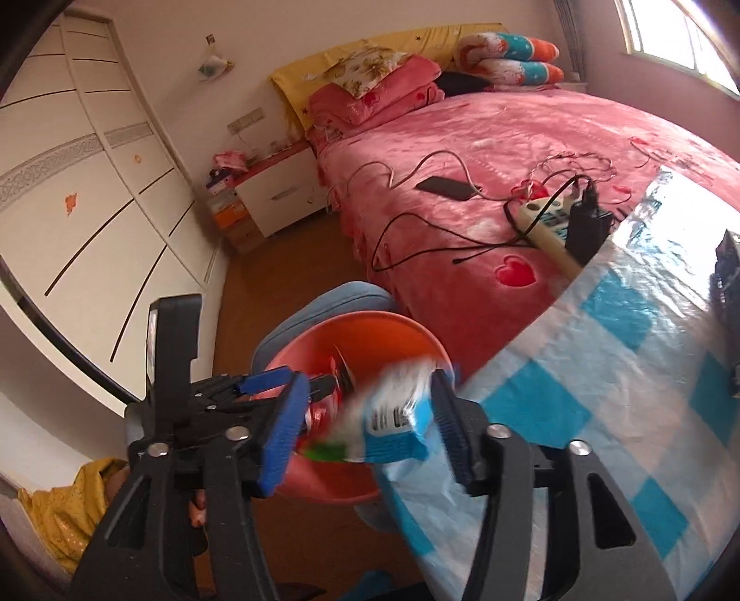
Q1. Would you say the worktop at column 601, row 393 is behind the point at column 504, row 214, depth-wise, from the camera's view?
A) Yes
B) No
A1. B)

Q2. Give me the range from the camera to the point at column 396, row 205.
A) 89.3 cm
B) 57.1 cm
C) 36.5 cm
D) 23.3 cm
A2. B)

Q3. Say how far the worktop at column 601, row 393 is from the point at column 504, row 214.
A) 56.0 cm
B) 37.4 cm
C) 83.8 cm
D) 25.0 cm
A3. B)

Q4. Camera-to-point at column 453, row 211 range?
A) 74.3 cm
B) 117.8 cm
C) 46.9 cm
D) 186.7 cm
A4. C)

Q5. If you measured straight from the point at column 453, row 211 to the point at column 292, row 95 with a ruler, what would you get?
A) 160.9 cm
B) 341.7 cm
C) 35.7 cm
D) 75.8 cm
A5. A)

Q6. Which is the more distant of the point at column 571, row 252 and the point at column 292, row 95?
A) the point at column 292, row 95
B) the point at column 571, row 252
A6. A)

